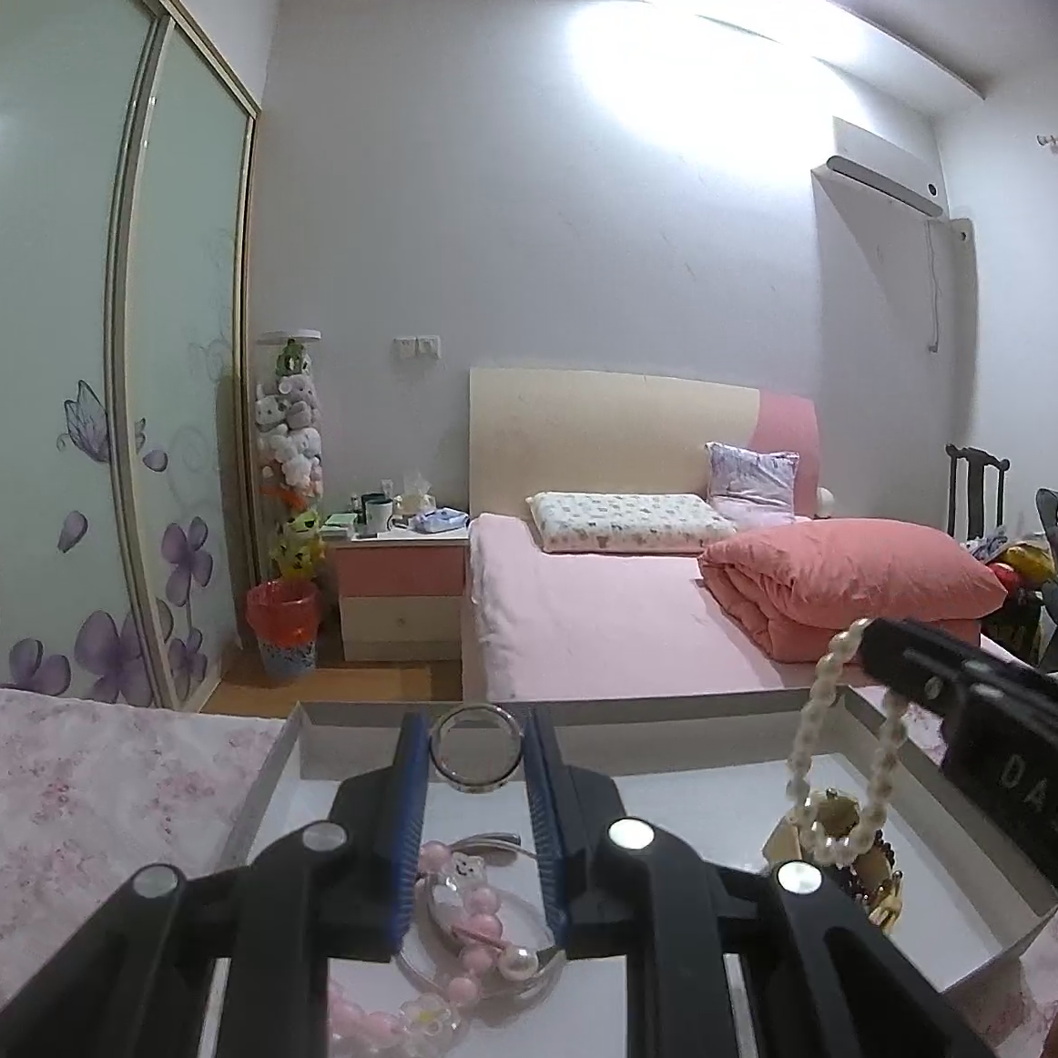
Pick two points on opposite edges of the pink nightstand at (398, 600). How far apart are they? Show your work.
Physical size ≈ 46.4 cm
Edges: (397, 528), (399, 661)
Apparent size = √((399 - 397)² + (661 - 528)²) = 133 px
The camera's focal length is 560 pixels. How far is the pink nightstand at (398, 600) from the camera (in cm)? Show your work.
Distance = focal length × physical size / apparent size = 560 × 46.4 / 133 = 195.4 cm
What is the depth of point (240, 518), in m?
2.008
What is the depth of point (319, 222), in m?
1.743
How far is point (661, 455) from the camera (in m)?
2.009
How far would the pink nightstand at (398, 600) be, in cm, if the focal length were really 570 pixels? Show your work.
Distance = focal length × physical size / apparent size = 570 × 46.4 / 133 = 198.9 cm
